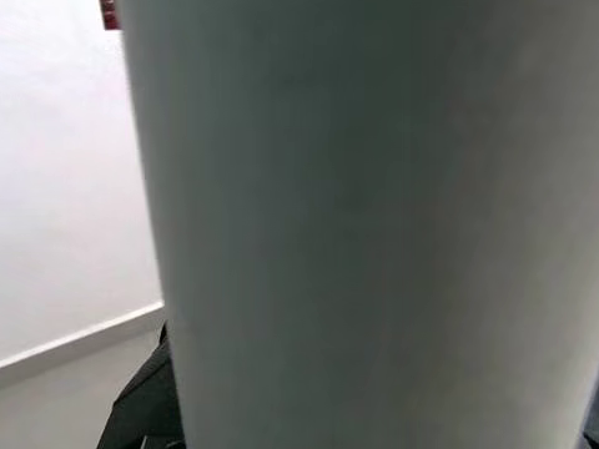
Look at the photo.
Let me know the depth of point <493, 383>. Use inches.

2.0 in

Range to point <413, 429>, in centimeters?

5.3 cm

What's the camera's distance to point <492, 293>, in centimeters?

4.8 cm

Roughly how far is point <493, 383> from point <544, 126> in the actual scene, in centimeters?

2.6 cm

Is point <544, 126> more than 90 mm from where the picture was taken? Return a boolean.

false

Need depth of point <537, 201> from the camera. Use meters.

0.045 m

